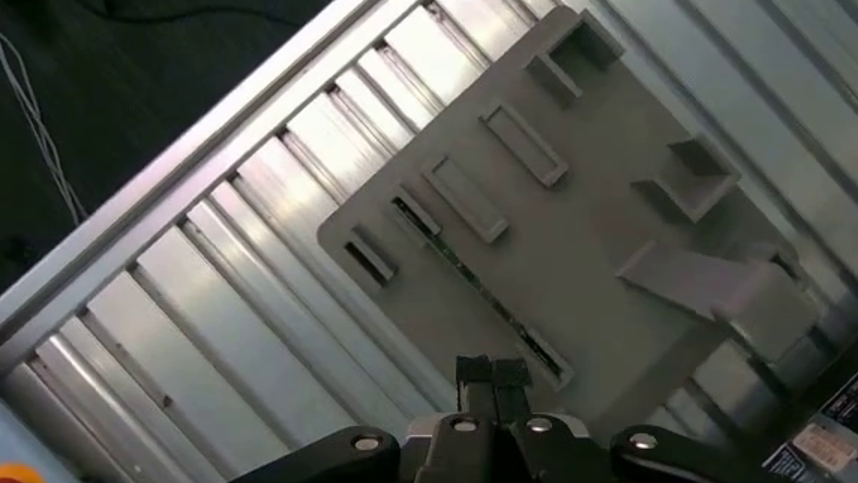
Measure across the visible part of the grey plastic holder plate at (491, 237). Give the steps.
Physical span: about 21.6 cm
Edges: (441, 114), (686, 376)
Span in pixels = sqrt((686 - 441)^2 + (376 - 114)^2) = 359 px
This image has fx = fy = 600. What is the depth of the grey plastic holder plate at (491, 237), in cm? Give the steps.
Distance from the camera = focal length * physical span / span in pixels = 600 * 21.6 / 359 = 36.1 cm
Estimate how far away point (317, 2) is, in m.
1.206
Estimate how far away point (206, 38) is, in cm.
119.8
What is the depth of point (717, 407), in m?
0.361
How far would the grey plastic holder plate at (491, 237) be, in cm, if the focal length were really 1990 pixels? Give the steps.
Distance from the camera = focal length * physical span / span in pixels = 1990 * 21.6 / 359 = 119.7 cm
